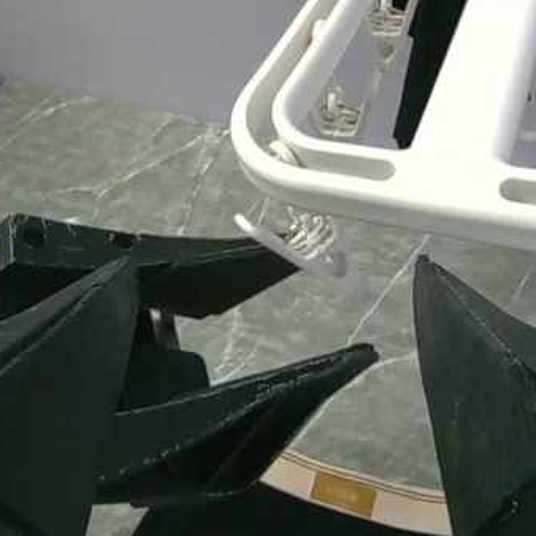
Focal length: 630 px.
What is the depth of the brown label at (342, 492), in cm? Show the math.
Physical size ≈ 5.5 cm
Edges: (314, 483), (373, 503)
Size in pixels = √((373 − 314)² + (503 − 483)²) = 62 px
Depth = focal length × physical size / size in pixels = 630 × 5.5 / 62 = 55.9 cm
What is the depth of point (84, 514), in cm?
11.3
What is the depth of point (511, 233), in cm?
14.6
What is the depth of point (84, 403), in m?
0.112
